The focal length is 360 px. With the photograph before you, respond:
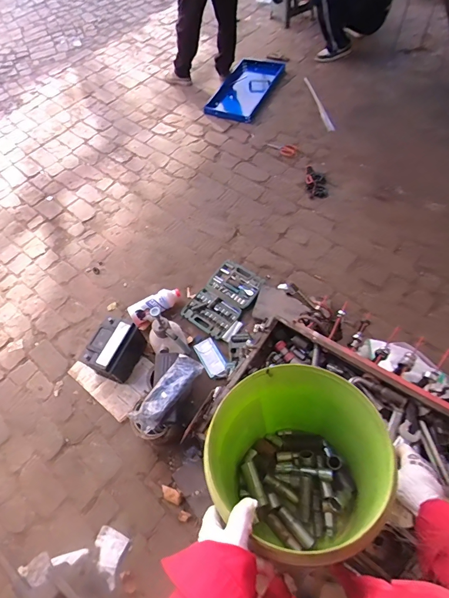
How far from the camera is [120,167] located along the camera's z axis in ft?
6.825

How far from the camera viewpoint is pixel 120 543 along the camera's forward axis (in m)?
1.285

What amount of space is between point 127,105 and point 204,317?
1.514m

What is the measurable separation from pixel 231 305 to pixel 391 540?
113.9 centimetres

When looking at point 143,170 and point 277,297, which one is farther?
point 143,170

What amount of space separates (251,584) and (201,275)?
1.463 meters

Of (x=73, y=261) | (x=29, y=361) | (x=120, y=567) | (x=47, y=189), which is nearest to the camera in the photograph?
(x=120, y=567)

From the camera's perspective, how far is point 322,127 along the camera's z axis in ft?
6.774

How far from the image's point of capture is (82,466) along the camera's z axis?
146.1 cm

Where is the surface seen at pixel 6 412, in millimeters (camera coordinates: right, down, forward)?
(-950, 495, 1573)

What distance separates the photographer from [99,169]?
2.090 meters

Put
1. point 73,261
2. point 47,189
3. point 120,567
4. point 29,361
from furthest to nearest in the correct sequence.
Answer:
point 47,189, point 73,261, point 29,361, point 120,567

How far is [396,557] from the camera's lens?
0.682 m

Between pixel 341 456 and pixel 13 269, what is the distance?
182.9cm

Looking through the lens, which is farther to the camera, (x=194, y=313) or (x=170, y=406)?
(x=194, y=313)

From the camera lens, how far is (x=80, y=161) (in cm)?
213.7

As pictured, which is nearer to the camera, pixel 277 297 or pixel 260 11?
pixel 277 297

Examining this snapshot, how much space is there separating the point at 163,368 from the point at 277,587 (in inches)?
38.56

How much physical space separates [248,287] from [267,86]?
1.252 meters

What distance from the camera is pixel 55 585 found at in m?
1.118

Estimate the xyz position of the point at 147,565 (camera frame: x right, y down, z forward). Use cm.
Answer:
(-26.9, 92.6, 125.7)

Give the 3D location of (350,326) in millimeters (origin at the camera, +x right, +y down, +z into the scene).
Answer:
(587, 127, 1684)

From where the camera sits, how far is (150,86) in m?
2.297
